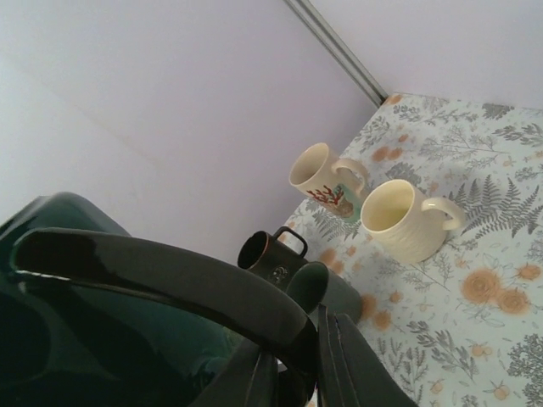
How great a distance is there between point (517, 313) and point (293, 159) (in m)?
0.582

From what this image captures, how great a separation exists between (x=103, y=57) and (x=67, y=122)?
140 millimetres

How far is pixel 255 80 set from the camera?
78.5cm

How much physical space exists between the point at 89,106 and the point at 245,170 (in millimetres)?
332

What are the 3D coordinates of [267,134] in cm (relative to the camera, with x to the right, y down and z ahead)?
(-0.7, -15.7, 83.1)

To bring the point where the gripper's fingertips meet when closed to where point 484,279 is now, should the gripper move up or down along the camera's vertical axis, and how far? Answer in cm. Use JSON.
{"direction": "down", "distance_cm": 5.8}

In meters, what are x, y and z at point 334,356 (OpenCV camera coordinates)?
(0.012, 0.029, 0.067)

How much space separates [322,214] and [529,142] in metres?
0.391

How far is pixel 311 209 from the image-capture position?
2.632 ft

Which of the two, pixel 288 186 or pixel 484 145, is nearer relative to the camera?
pixel 484 145

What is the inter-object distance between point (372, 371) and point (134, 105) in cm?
76.2

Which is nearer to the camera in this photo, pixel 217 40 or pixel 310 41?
pixel 217 40

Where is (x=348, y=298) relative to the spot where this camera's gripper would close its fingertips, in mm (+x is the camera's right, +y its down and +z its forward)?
(104, 104, 428)

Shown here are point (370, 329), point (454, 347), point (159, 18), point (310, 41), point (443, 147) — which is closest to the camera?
point (454, 347)

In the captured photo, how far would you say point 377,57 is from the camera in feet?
2.403

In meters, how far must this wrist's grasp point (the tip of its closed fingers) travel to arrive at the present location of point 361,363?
0.032

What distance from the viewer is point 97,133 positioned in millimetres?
731

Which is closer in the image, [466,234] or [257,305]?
[257,305]

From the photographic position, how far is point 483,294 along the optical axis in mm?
418

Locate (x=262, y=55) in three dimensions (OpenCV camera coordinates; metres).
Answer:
(-0.017, -0.312, 0.771)

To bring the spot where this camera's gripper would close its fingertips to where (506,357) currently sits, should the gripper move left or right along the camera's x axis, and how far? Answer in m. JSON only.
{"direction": "right", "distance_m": 0.239}

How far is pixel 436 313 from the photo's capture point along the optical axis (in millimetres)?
449

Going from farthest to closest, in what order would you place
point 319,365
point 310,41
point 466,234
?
point 310,41
point 466,234
point 319,365

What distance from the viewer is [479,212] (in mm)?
482

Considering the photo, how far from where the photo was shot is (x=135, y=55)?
0.704 m

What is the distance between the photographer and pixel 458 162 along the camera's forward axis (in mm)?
560

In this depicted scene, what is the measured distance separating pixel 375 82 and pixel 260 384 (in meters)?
0.879
